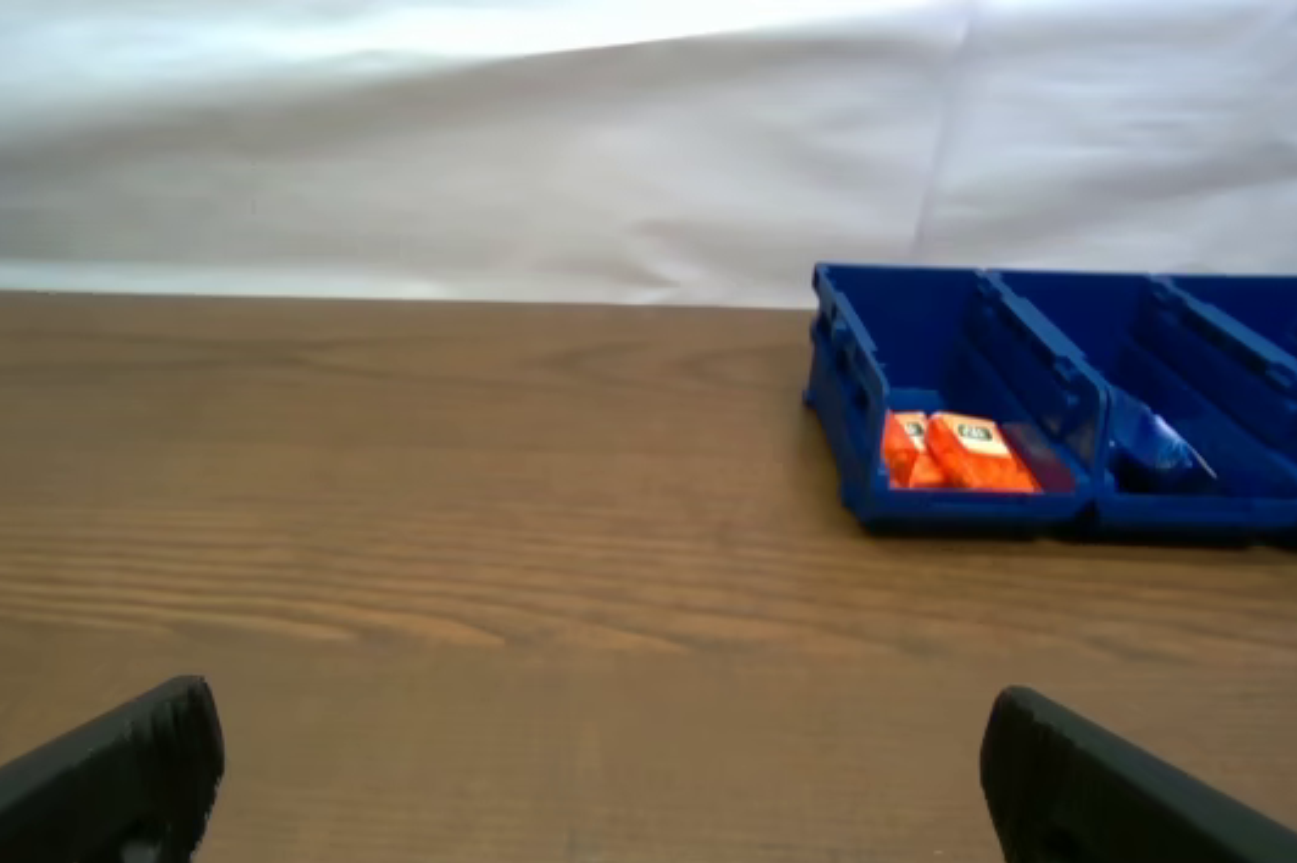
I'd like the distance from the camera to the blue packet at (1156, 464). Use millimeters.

380 millimeters from the camera.

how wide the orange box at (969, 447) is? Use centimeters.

It's about 4 centimeters across.

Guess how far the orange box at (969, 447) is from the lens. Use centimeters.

It's roughly 38 centimeters from the lens.

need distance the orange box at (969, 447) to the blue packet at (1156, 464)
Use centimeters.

Looks like 9 centimeters.

